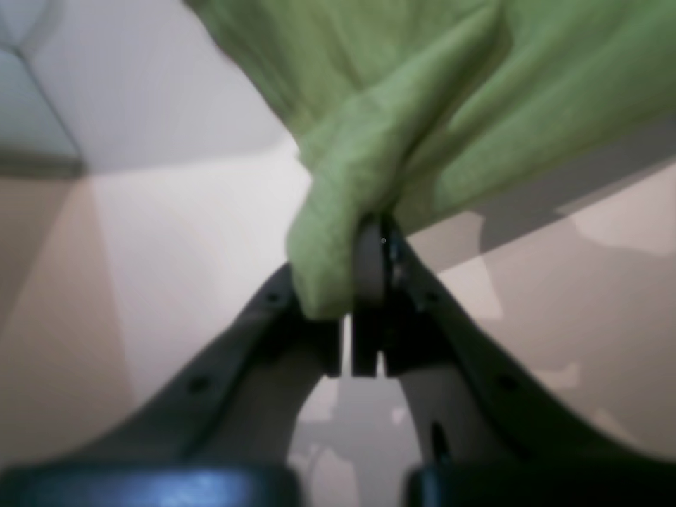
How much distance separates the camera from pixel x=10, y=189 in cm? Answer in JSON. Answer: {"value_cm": 35.0}
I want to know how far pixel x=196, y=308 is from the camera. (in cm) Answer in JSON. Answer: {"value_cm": 27.3}
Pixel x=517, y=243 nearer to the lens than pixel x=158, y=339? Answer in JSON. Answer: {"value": true}
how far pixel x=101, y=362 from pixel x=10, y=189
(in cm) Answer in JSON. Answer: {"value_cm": 17.6}
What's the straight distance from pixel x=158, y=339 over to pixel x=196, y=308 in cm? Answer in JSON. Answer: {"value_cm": 4.7}
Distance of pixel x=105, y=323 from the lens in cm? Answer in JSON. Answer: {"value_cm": 31.5}
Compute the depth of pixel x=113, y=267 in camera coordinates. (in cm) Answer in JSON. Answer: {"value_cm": 30.3}
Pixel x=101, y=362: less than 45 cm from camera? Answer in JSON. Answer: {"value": true}
